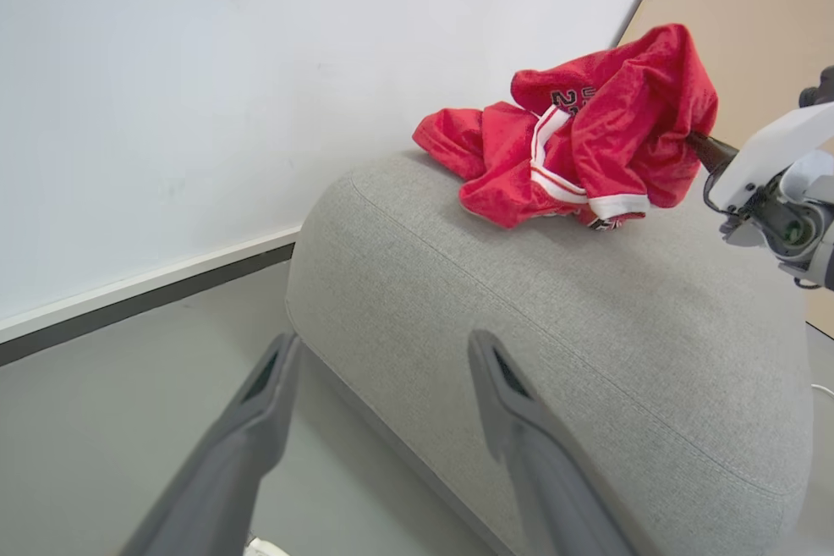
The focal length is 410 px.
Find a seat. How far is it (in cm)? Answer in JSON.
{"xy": [552, 311], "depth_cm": 37.0}
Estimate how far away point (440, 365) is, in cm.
41.0
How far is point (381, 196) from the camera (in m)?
0.447
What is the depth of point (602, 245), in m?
0.429
